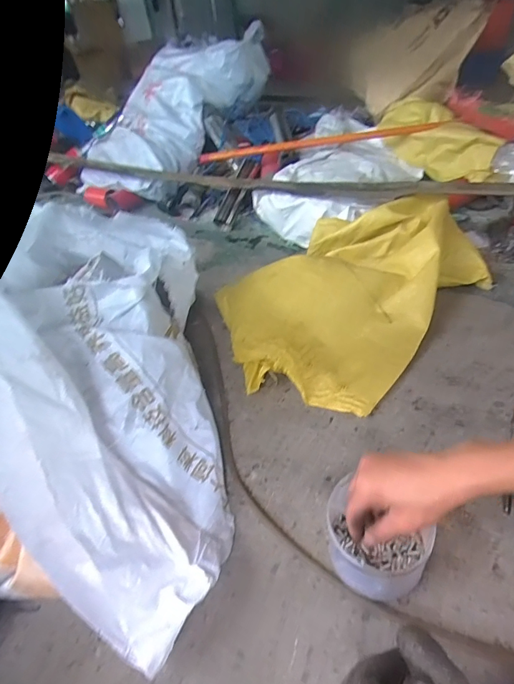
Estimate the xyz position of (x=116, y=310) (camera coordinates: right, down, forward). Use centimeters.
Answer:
(-20.8, -4.7, 60.2)

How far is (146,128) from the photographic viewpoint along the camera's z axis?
1.46 m

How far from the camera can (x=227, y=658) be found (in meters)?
0.44

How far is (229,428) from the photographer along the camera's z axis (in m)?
0.68

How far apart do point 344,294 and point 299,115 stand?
1120mm

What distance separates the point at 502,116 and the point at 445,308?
76.2cm

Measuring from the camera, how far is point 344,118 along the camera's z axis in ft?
4.74

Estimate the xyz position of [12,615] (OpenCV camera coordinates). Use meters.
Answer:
(-0.302, 0.339, 0.504)

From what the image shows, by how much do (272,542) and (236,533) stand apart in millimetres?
48

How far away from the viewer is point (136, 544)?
464 millimetres

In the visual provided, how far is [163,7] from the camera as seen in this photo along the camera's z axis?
7.179 ft

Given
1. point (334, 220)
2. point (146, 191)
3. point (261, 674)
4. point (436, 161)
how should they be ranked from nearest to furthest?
1. point (261, 674)
2. point (334, 220)
3. point (436, 161)
4. point (146, 191)

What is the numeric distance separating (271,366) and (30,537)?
1.284 ft

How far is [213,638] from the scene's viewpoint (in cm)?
45.6

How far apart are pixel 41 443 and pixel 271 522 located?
302mm

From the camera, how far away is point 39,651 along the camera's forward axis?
0.46m

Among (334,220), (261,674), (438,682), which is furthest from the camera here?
(334,220)

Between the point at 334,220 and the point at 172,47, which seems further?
the point at 172,47

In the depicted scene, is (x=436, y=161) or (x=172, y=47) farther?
(x=172, y=47)

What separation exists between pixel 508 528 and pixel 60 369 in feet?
1.93

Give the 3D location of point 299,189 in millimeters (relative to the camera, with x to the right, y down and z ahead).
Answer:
(111, -401, 1070)

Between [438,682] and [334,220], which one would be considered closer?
[438,682]

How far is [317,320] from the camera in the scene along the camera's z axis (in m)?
0.80
